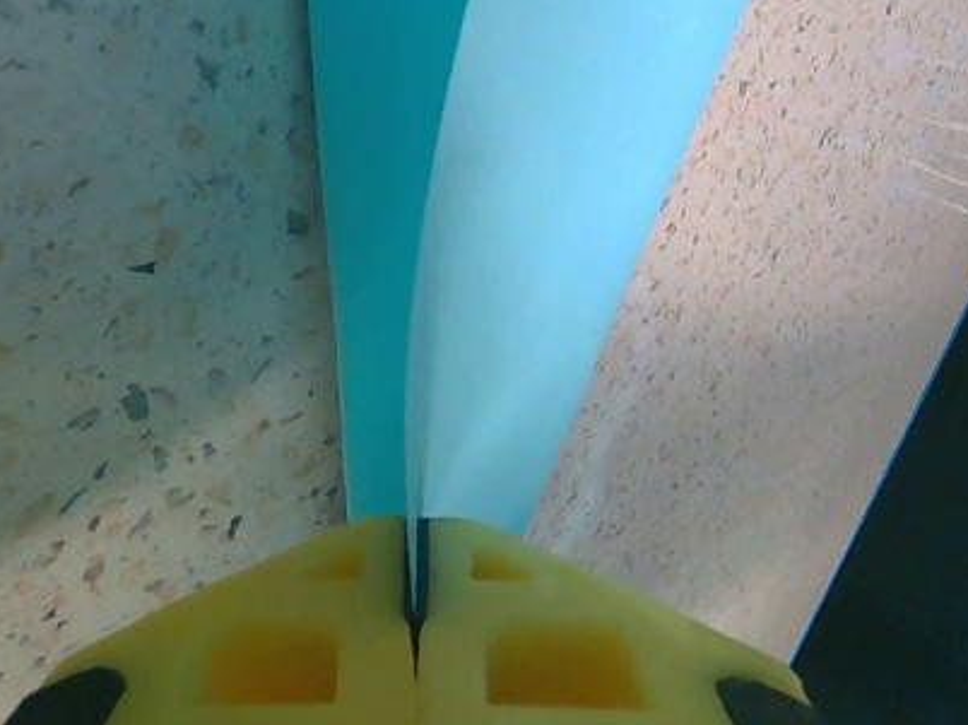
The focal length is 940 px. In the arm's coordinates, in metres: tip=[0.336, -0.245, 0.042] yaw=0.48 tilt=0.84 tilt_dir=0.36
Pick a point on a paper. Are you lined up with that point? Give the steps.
Paper: pixel (526, 20)
Spot straight below the gripper: (220, 419)
Offset right in the picture ≈ 0.051 m
Offset up in the picture ≈ 0.037 m
Picture right, in the arm's axes = (cos(yaw), sin(yaw)) = (cos(0.48), sin(0.48)) = (0.887, 0.462)
Picture up, in the arm's axes = (-sin(yaw), cos(yaw)) = (-0.462, 0.887)
Move = offset right * picture right + offset up * picture up = 0.051 * (0.887, 0.462) + 0.037 * (-0.462, 0.887) = (0.028, 0.056) m
Goal = tip + move = (0.336, -0.245) + (0.028, 0.056) = (0.364, -0.189) m
Length of the move = sqrt(0.028^2 + 0.056^2) = 0.063 m
Lined up (within 0.02 m)? 0.063 >= 0.02, so no
